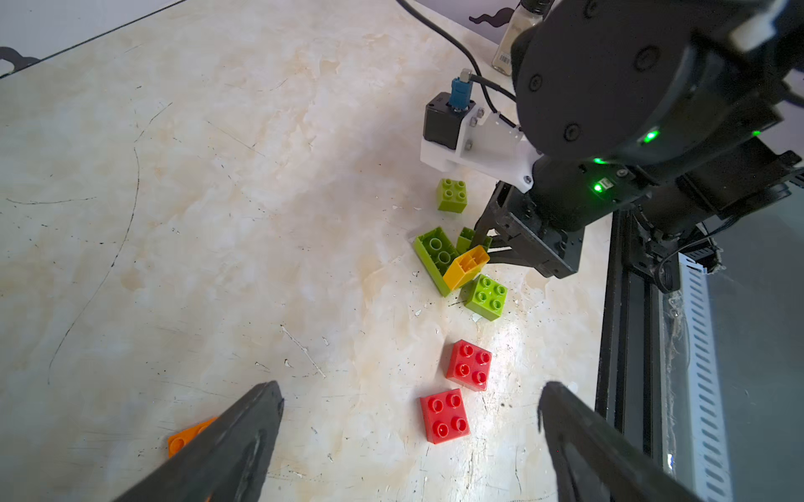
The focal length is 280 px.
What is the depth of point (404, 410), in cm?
24.0
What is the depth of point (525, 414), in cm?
25.8
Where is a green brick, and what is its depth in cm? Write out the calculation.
Pixel: (487, 298)
Opposite edges: (476, 312), (494, 280)
Apparent size = sqrt((494 - 476)^2 + (312 - 280)^2) = 37 px
Physical size ≈ 3.6 cm
Distance from the camera = focal length * physical size / apparent size = 280 * 3.6 / 37 = 27.2 cm
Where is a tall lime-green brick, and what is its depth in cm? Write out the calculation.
Pixel: (450, 192)
Opposite edges: (449, 211), (454, 180)
Apparent size = sqrt((454 - 449)^2 + (211 - 180)^2) = 31 px
Physical size ≈ 3.7 cm
Distance from the camera = focal length * physical size / apparent size = 280 * 3.7 / 31 = 33.4 cm
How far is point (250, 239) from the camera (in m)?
0.279
